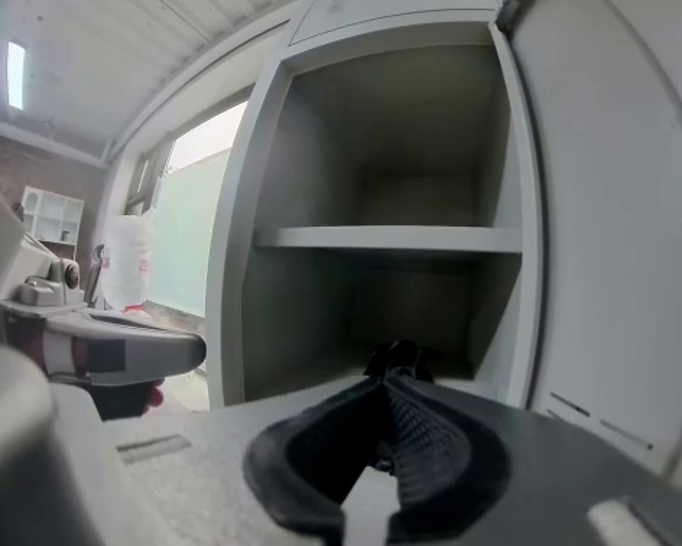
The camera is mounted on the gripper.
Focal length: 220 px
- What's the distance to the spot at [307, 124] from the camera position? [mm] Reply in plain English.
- Looks like 290mm.
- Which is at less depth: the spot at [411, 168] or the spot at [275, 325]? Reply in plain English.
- It looks like the spot at [275, 325] is nearer.
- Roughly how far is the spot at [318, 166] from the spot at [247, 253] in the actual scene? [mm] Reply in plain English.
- approx 207mm
